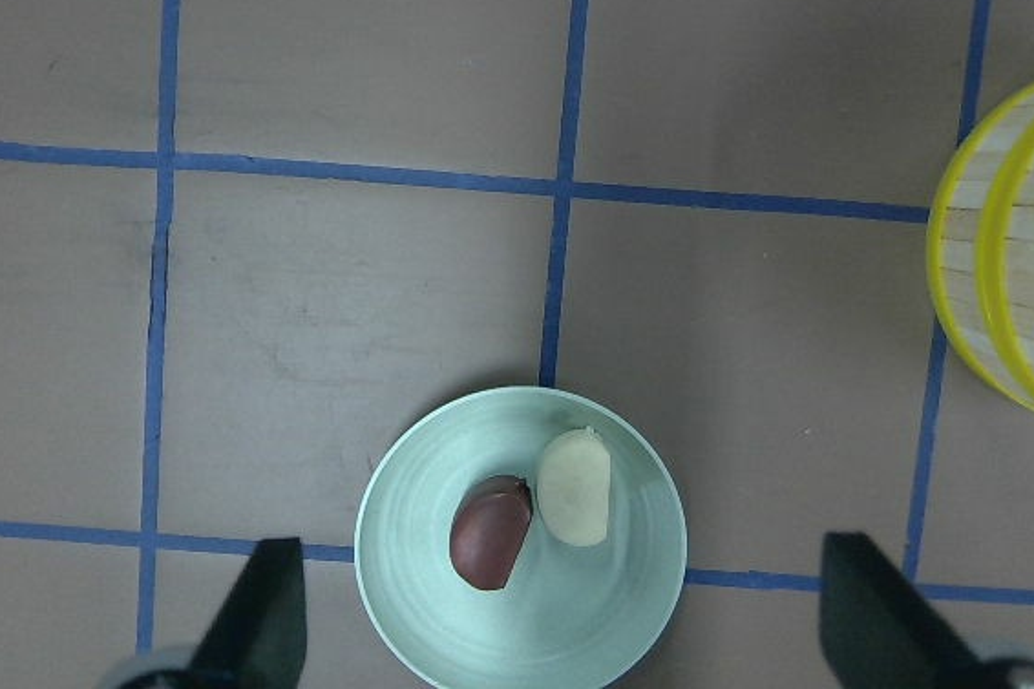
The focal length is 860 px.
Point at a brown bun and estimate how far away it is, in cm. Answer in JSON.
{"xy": [492, 534], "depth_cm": 49.1}
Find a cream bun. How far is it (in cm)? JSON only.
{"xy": [578, 487], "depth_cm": 50.6}
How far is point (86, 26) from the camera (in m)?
0.499
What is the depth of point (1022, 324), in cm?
42.5
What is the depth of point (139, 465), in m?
0.540
